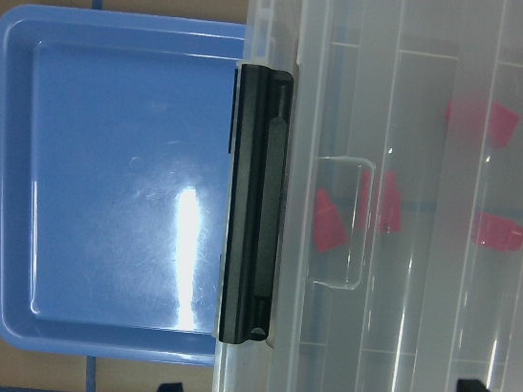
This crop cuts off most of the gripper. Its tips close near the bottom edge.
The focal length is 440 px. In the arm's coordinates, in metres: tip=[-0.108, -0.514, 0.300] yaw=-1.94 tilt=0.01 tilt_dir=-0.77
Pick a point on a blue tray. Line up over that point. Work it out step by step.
Blue tray: pixel (111, 102)
Going straight down, the gripper lands at: (295, 257)
Gap right in the picture: about -0.178 m
Gap up in the picture: about 0.161 m
Picture right, in the arm's axes = (cos(yaw), sin(yaw)) = (cos(-1.94), sin(-1.94)) = (-0.361, -0.933)
Picture up, in the arm's axes = (-sin(yaw), cos(yaw)) = (0.933, -0.361)
Move = gap right * picture right + gap up * picture up = -0.178 * (-0.361, -0.933) + 0.161 * (0.933, -0.361) = (0.214, 0.108) m
Target = tip + move = (-0.108, -0.514) + (0.214, 0.108) = (0.106, -0.406) m
Distance to move = sqrt(0.214^2 + 0.108^2) = 0.240 m
Lined up already (within 0.02 m)? 0.240 >= 0.02, so no
